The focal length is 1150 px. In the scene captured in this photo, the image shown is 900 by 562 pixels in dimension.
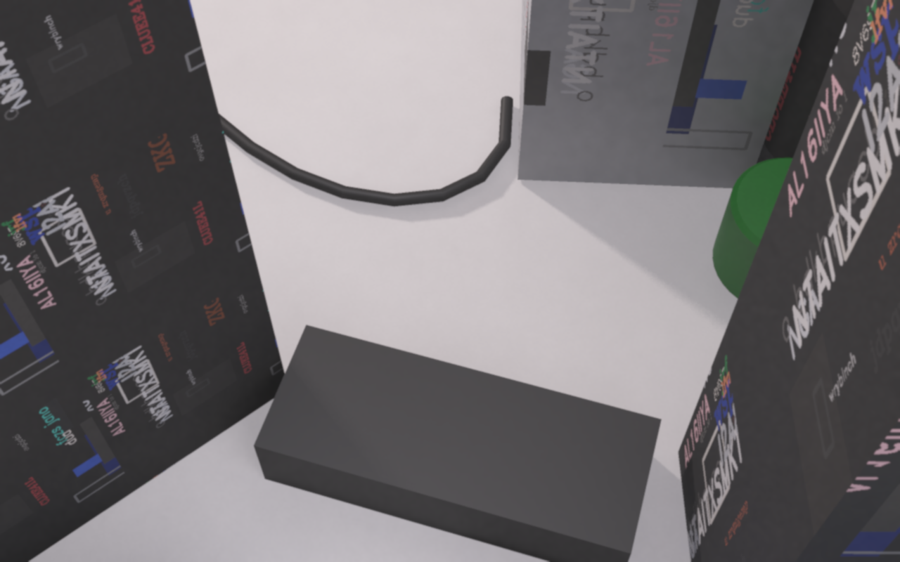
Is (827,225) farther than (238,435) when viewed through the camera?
No

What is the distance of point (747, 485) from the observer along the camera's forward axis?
0.22 meters

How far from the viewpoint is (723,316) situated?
0.31 metres

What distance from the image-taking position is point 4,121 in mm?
178

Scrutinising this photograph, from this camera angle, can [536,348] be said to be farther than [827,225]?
Yes

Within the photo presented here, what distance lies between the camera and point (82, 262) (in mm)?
212

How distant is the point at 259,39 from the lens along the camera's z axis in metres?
0.37

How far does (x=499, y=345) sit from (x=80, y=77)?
0.496 ft

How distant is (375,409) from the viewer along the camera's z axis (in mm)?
273

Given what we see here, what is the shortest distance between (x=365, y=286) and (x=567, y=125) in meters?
0.07

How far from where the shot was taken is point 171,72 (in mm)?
194

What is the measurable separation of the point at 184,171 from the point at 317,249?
0.363ft

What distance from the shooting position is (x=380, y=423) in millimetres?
271

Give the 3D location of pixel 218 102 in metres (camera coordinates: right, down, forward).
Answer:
(-0.071, -0.055, 0.352)

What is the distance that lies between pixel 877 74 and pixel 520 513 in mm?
139

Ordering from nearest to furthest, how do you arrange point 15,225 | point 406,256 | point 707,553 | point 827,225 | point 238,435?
point 827,225
point 15,225
point 707,553
point 238,435
point 406,256

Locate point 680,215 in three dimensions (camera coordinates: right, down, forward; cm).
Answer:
(6.6, -1.9, 32.9)

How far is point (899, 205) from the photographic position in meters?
0.14

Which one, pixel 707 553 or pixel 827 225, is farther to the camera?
pixel 707 553

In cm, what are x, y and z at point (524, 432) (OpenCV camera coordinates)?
(1.7, 3.6, 27.0)

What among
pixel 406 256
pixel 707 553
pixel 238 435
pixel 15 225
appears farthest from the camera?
pixel 406 256

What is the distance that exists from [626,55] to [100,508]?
0.17m

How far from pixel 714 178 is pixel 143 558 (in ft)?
0.61
